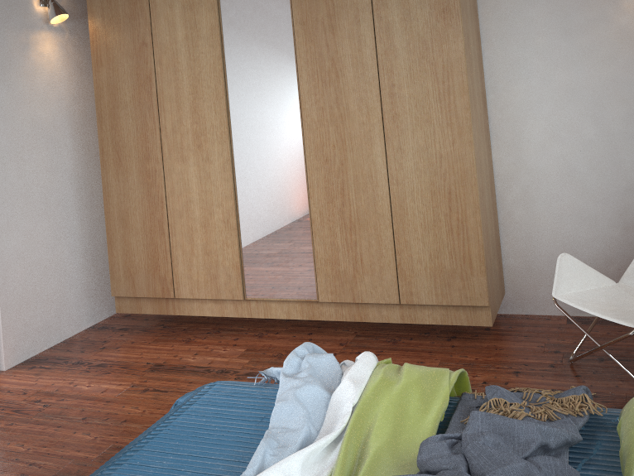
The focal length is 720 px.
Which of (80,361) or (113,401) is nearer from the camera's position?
(113,401)

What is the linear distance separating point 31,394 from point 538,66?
3.07 meters

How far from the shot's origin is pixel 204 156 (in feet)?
13.2

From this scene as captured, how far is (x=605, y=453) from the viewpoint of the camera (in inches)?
83.0

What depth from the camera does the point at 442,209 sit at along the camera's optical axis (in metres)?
3.61

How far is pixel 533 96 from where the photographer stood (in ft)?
12.8

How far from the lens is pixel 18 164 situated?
4.04m

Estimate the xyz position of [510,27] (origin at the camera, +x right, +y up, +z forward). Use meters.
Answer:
(1.07, 1.14, 3.85)

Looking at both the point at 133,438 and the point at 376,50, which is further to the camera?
the point at 376,50

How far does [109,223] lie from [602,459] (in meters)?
3.07

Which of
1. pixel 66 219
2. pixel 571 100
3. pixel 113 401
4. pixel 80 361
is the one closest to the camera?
pixel 113 401

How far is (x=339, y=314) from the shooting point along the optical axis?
13.0ft

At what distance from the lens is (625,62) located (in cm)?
369

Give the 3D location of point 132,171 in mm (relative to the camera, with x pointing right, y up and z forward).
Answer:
(-1073, 380, 4212)

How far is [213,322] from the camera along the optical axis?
4552 millimetres

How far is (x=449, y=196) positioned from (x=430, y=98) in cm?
49

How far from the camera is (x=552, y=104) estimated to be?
3871 millimetres

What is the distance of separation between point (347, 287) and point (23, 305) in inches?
71.0

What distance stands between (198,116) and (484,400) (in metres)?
2.31

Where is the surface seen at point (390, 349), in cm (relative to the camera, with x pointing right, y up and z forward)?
(37, -54, 385)

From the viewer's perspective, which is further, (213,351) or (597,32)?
(213,351)

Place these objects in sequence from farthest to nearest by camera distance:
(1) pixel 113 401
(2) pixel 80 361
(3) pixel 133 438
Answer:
(2) pixel 80 361, (1) pixel 113 401, (3) pixel 133 438

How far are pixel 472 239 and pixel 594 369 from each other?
751 millimetres
